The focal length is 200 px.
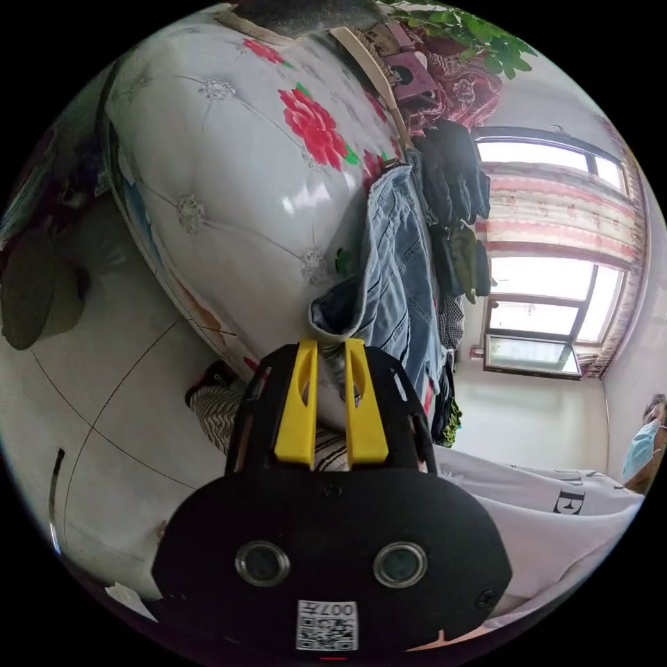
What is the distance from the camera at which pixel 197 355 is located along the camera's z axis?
2.597 feet

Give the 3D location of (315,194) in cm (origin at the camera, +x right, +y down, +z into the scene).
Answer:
(-2.2, -15.9, 18.1)

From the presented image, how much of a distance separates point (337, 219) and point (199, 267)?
0.554 ft

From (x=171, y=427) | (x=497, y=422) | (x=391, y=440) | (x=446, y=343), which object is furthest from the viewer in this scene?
(x=497, y=422)

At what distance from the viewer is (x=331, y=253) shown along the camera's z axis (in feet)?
0.686

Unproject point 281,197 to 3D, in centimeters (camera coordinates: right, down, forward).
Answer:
(-5.0, -12.9, 14.9)

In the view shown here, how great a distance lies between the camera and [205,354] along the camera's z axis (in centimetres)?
82.4

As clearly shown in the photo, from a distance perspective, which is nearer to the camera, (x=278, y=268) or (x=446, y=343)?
(x=278, y=268)

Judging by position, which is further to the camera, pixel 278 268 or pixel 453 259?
pixel 453 259

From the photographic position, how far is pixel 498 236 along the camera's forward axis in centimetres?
150.3

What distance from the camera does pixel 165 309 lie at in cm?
66.4

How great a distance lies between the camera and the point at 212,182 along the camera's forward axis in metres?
0.110

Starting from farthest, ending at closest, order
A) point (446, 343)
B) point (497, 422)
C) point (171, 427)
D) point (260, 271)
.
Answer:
1. point (497, 422)
2. point (446, 343)
3. point (171, 427)
4. point (260, 271)

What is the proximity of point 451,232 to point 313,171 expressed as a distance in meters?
0.828

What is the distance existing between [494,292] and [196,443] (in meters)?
3.557

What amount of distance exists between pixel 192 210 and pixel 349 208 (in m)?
0.197

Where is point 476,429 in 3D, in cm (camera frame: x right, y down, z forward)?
(201.3, 128.9, 216.1)

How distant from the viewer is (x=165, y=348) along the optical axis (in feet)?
2.182

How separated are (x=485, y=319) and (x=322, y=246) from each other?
307.2 cm

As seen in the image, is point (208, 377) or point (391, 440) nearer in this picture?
point (391, 440)

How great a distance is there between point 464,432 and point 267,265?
317.2cm

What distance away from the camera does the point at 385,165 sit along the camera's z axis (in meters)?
0.343

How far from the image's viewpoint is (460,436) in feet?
7.369
